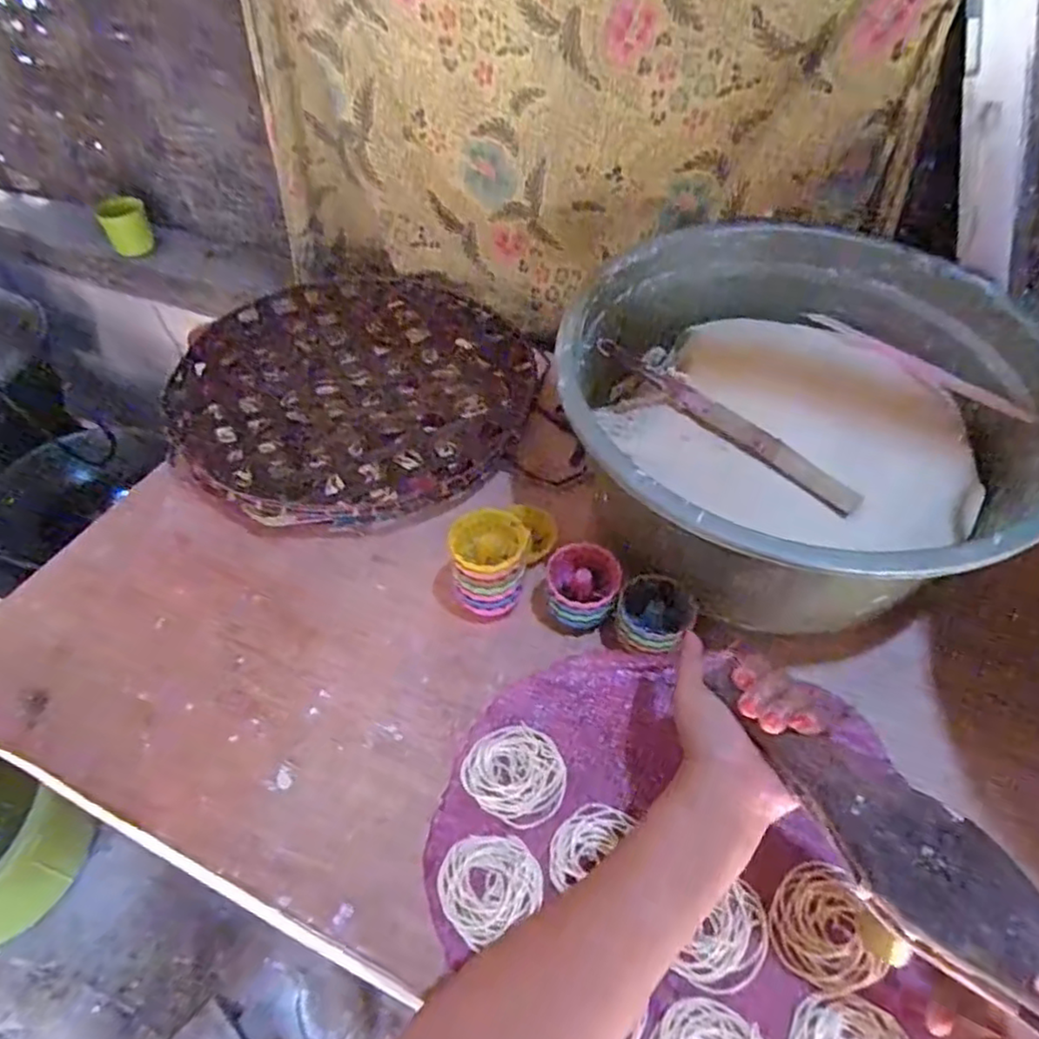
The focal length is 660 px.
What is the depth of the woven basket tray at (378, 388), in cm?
73.8
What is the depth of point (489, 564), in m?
0.54
